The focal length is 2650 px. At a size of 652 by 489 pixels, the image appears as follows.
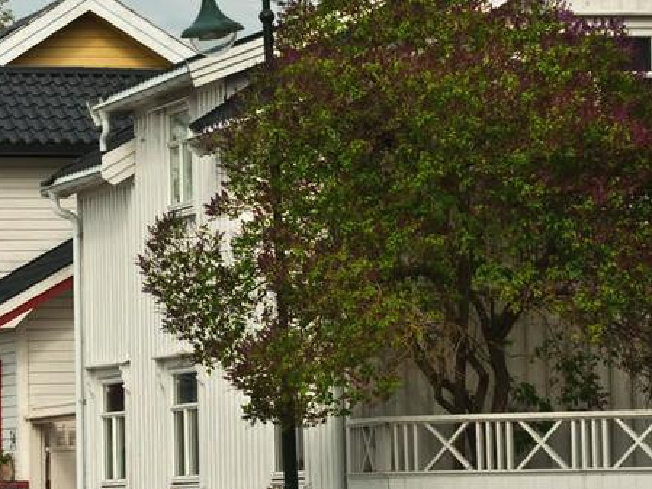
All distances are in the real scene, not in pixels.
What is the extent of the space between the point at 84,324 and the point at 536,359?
25.8 ft

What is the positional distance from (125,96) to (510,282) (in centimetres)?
757

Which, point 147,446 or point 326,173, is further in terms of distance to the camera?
point 147,446

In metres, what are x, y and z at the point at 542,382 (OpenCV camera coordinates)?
(2.00, 1.27, 24.68)

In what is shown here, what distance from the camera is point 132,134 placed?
29.6m

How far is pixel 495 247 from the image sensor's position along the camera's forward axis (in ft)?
75.1

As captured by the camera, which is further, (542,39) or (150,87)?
(150,87)

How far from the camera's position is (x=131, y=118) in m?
29.9

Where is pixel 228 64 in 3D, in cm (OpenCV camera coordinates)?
(-98, -181, 2668)

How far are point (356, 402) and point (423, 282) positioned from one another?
135 centimetres

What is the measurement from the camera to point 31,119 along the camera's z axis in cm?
3439

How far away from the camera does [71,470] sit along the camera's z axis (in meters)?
32.1

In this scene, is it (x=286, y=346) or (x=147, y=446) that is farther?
(x=147, y=446)

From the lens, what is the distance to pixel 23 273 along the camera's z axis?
3361 centimetres

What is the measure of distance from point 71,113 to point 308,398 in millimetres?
12959

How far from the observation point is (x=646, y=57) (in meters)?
25.5

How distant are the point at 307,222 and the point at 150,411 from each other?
23.3ft

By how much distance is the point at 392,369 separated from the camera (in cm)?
2325

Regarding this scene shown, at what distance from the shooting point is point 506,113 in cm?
2215

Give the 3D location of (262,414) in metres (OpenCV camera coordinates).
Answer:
(-0.55, 1.46, 22.89)

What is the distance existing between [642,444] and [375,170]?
326cm
